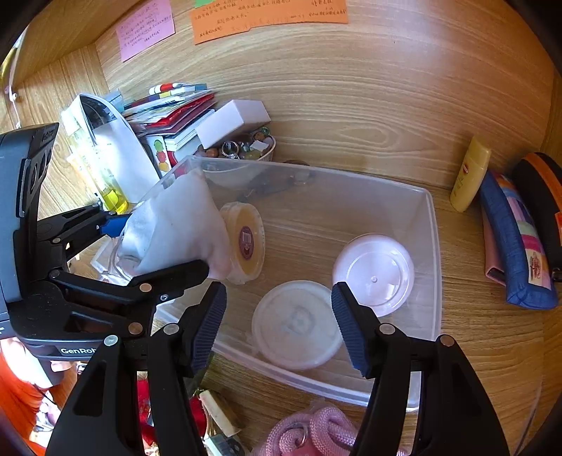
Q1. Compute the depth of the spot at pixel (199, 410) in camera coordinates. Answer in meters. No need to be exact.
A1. Approximately 0.12m.

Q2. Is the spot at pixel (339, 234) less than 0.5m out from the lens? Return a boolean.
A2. true

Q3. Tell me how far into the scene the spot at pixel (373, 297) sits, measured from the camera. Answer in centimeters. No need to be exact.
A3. The depth is 14cm.

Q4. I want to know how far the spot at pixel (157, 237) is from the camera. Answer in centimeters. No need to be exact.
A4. Somewhere near 12cm.

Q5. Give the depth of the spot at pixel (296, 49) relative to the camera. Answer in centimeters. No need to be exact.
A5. The camera is 19cm from the spot at pixel (296, 49).

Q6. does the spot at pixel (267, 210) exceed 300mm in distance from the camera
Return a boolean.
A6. false

